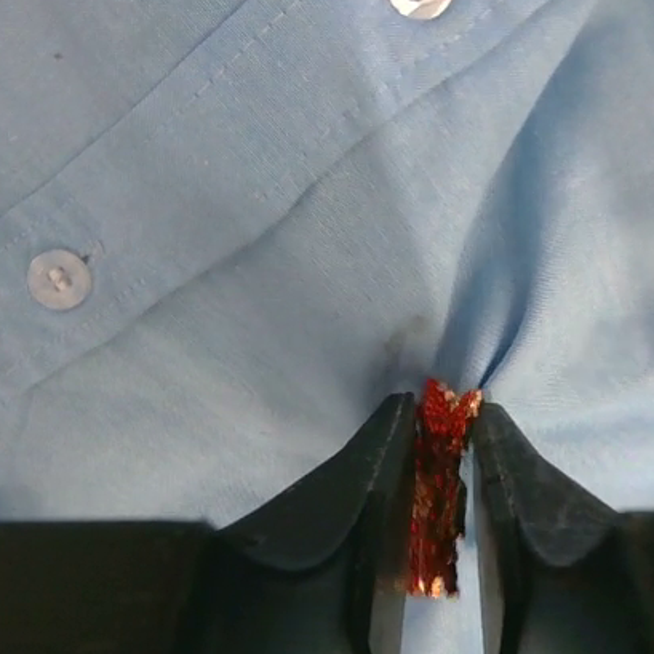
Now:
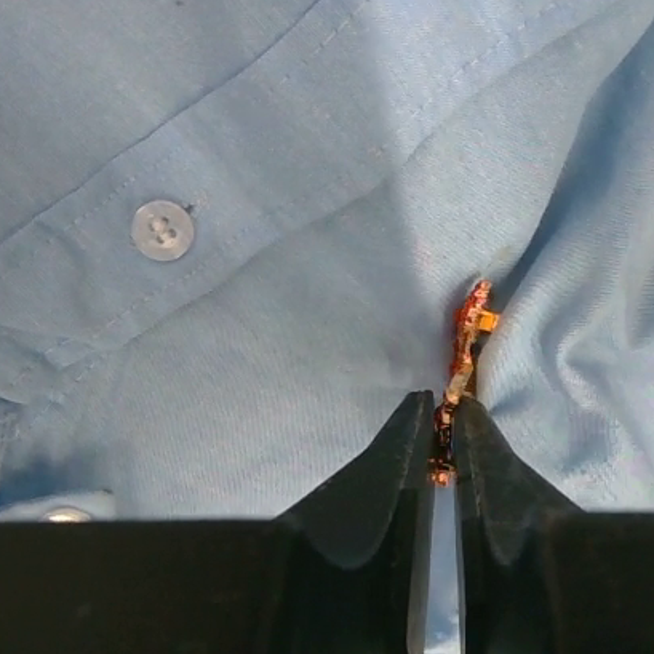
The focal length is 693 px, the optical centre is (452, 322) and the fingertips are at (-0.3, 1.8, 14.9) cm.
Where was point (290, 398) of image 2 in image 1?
[203, 450]
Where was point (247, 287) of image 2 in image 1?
[148, 337]
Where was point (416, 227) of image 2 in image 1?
[307, 280]
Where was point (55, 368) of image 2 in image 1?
out of view
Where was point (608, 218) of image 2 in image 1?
[522, 284]
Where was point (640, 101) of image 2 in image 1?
[538, 166]
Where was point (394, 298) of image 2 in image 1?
[301, 354]
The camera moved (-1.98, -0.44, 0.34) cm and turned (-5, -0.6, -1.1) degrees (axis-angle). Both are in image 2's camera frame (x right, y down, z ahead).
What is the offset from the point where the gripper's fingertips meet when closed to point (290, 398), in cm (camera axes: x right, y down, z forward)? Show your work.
Match in image 1: (203, 450)
Lens distortion: small
With the camera's turn undone = (203, 450) rotated by (5, 0.6, 1.1) degrees = (212, 383)
Parallax in x = 212 - 290 = -78 px
Pixels from centre = 212 - 452 = -240 px
Depth = (focal length × move right - pixels from centre × move ahead) / parallax = (693 × (-1.98) - (-240) × 0.34) / (-78) = (-1372.14 - (-81.6)) / (-78) = -1290.54 / (-78) = 16.5 cm
Right of the camera = (x - centre x) × depth / focal length = (290 - 452) × 16.5 / 693 = -3.9 cm
Down from the camera = (y - centre y) × depth / focal length = (398 - 322) × 16.5 / 693 = 1.8 cm
From the fingertips = (right, down, depth) - fingertips = (-3.9, 1.8, 16.5) - (-0.3, 1.8, 14.9) = (-3.6, 0.0, 1.6) cm
Is that point where the fingertips would close? maybe
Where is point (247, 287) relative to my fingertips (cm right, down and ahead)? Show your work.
Match in image 1: (148, 337)
Lens distortion: small
With the camera's turn undone = (148, 337) rotated by (5, 0.6, 1.1) degrees = (156, 271)
Parallax in x = 156 - 247 = -91 px
Pixels from centre = 156 - 452 = -296 px
Depth = (focal length × move right - pixels from centre × move ahead) / parallax = (693 × (-1.98) - (-296) × 0.34) / (-91) = (-1372.14 - (-100.64)) / (-91) = -1271.5 / (-91) = 14.0 cm
Right of the camera = (x - centre x) × depth / focal length = (247 - 452) × 14.0 / 693 = -4.1 cm
Down from the camera = (y - centre y) × depth / focal length = (287 - 322) × 14.0 / 693 = -0.7 cm
From the fingertips = (right, down, depth) - fingertips = (-4.1, -0.7, 14.0) - (-0.3, 1.8, 14.9) = (-3.8, -2.5, -0.9) cm
Is that point where the fingertips would close? no
